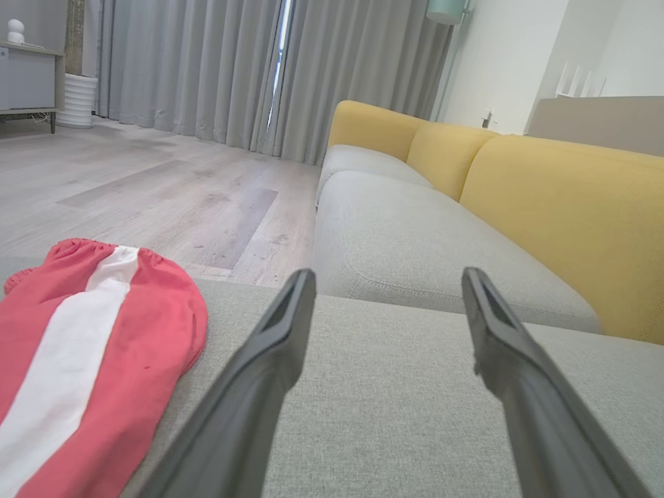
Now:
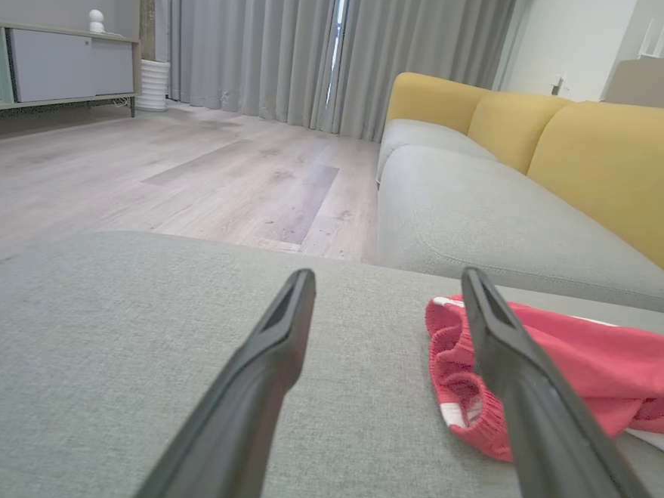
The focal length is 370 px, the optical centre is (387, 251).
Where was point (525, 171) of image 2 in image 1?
[457, 198]
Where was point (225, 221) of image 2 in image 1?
[149, 245]
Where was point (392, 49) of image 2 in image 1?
[334, 77]
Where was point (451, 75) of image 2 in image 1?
[391, 105]
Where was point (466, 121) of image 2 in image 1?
[405, 149]
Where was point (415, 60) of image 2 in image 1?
[356, 89]
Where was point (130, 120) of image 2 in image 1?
[49, 136]
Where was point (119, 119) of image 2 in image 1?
[37, 135]
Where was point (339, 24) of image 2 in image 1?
[281, 50]
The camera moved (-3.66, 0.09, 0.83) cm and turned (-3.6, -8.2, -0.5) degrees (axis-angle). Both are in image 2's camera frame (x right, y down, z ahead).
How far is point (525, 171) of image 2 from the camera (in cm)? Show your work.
Match in image 1: (457, 198)
Lens distortion: small
Without the rotation = (457, 198) rotated by (3.6, 8.2, 0.5) degrees = (516, 172)
Shift in x = 516 − 525 = -9 px, too small to triangulate
Depth by eye ≈ 168.2 cm
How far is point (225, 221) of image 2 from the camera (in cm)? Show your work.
Match in image 1: (149, 245)
Lens distortion: small
Without the rotation = (149, 245) rotated by (3.6, 8.2, 0.5) degrees = (218, 221)
Shift in x = 218 − 225 = -7 px, too small to triangulate
Depth by eye ≈ 132.6 cm
